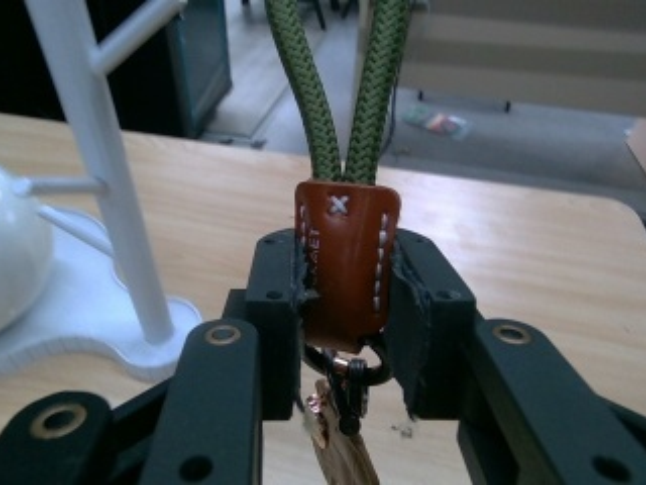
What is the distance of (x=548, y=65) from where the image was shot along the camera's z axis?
1356 mm

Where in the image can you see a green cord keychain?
(376, 98)

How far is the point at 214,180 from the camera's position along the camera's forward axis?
449 mm

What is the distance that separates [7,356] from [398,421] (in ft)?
0.820

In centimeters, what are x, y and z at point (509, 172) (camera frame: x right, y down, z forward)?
(71.5, -26.8, 171.0)

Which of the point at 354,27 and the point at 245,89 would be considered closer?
the point at 245,89

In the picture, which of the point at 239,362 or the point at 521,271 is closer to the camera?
the point at 239,362

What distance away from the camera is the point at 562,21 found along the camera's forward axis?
127.3 centimetres

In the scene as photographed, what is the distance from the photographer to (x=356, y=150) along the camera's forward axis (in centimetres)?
9.3

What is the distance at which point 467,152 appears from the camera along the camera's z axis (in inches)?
71.42

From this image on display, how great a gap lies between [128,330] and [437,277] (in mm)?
263

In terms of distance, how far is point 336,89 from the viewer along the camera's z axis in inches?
87.76

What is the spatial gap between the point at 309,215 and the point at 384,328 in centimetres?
2.9

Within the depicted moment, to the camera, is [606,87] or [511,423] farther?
[606,87]

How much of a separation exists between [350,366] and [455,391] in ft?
0.078

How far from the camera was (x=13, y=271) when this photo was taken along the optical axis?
0.815 ft

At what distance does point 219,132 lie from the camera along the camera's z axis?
1875 millimetres

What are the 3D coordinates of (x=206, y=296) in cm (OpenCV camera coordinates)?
(-8.9, 4.1, 33.2)
